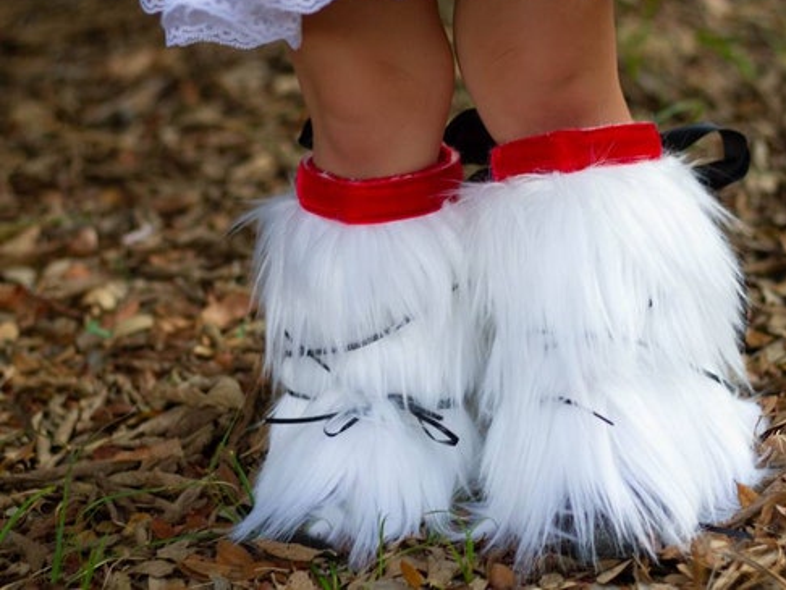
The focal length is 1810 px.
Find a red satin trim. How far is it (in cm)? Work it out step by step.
Location: (576, 149)
Edge pixels: (490, 162), (659, 139)
Size in the image = sqrt((659 - 490)^2 + (162 - 139)^2) = 171 px
Real size ≈ 9.1 cm
Distance = focal length * real size / size in the image = 1810 * 9.1 / 171 = 96.3 cm
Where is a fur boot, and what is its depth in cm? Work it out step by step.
Location: (605, 346)
Edge pixels: (589, 130), (621, 550)
Size in the image = sqrt((621 - 589)^2 + (550 - 130)^2) = 421 px
Real size ≈ 22.6 cm
Distance = focal length * real size / size in the image = 1810 * 22.6 / 421 = 97.2 cm
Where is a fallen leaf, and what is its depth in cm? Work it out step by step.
Location: (287, 550)
Edge pixels: (253, 542), (317, 555)
Size in the image = sqrt((317 - 253)^2 + (555 - 542)^2) = 65 px
Real size ≈ 3.7 cm
Distance = focal length * real size / size in the image = 1810 * 3.7 / 65 = 103.0 cm
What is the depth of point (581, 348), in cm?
95.5
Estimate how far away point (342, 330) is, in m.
0.995
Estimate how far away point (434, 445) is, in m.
1.020
